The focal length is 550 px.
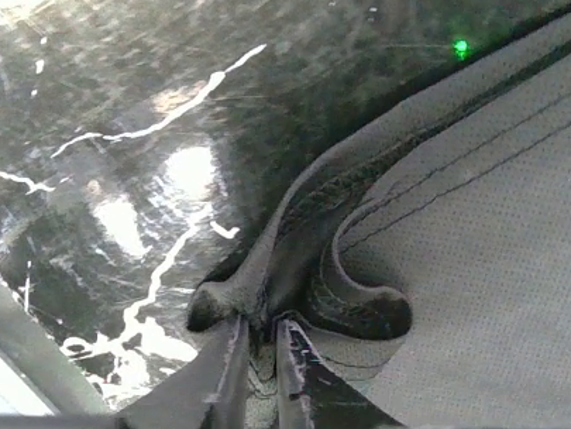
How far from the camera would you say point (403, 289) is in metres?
0.140

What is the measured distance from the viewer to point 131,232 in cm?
13.7

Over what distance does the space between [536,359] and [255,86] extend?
10.5 cm

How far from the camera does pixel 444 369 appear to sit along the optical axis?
152 millimetres

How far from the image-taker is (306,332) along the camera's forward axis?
0.145 metres

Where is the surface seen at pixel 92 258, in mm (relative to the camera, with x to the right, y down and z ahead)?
(-50, 12, 141)

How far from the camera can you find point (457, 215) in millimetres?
129

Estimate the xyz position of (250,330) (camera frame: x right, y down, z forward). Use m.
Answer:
(-0.009, 0.030, 0.141)

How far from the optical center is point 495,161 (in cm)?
12.3

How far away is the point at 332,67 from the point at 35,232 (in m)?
0.083

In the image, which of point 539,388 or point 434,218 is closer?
point 434,218

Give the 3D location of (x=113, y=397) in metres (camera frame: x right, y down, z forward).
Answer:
(-0.054, 0.057, 0.166)

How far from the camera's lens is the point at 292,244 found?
0.134m

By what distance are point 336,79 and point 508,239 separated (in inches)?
2.21

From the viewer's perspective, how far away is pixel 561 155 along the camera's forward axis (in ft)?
0.399

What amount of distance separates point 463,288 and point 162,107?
0.085 metres

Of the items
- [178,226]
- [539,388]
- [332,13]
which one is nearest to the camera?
[332,13]

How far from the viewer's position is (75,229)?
0.137 meters

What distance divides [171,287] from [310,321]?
0.038 meters

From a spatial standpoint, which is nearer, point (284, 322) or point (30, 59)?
point (30, 59)

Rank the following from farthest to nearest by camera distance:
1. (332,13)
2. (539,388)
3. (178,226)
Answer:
(539,388) → (178,226) → (332,13)

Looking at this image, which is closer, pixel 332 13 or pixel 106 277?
pixel 332 13
